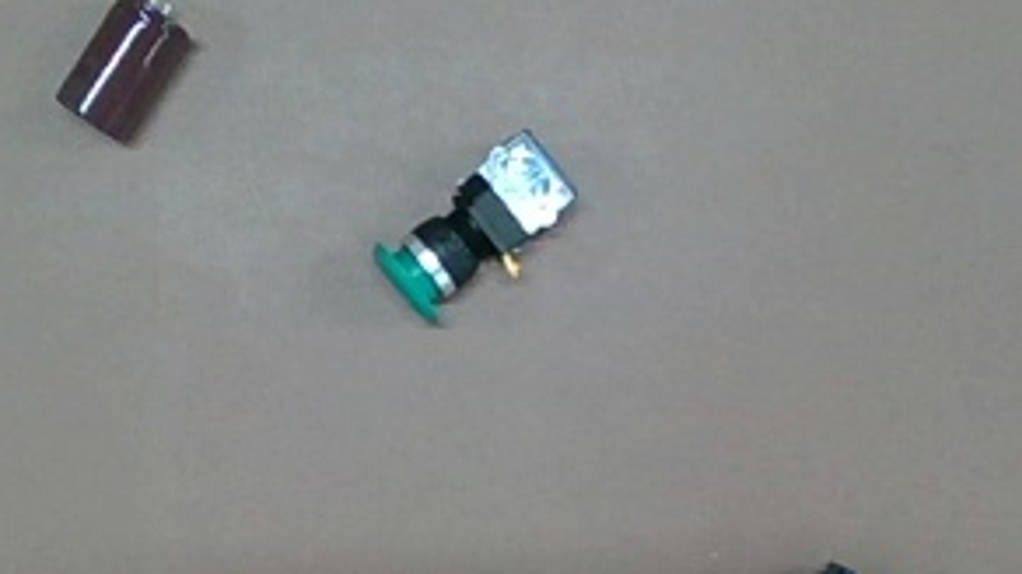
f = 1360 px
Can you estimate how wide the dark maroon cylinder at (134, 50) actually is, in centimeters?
Width-wise, the dark maroon cylinder at (134, 50) comes in at 3.1 centimeters.
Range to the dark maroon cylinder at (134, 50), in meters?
The dark maroon cylinder at (134, 50) lies at roughly 0.521 meters from the camera.
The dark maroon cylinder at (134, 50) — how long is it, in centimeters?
From one end to the other, the dark maroon cylinder at (134, 50) is roughly 5.3 centimeters.
